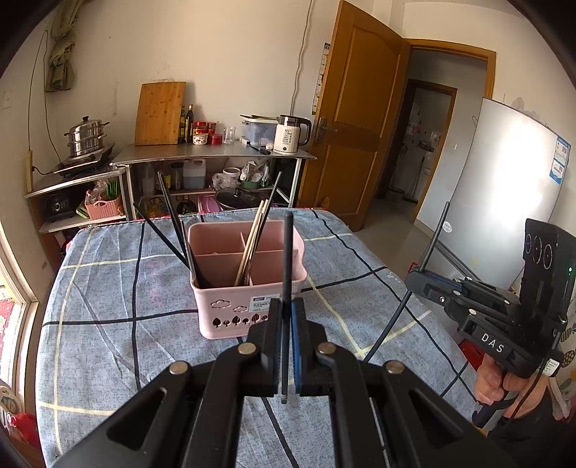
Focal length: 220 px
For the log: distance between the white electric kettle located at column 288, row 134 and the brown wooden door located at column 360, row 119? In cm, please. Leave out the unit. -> 65.0
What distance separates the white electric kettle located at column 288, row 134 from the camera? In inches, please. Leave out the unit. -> 46.0
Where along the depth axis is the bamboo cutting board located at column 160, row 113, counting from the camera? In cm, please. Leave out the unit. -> 107.2
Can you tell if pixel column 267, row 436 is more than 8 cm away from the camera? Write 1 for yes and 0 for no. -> 1
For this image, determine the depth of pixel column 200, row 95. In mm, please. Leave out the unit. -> 1160
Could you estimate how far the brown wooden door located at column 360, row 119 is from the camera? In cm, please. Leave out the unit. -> 137.7
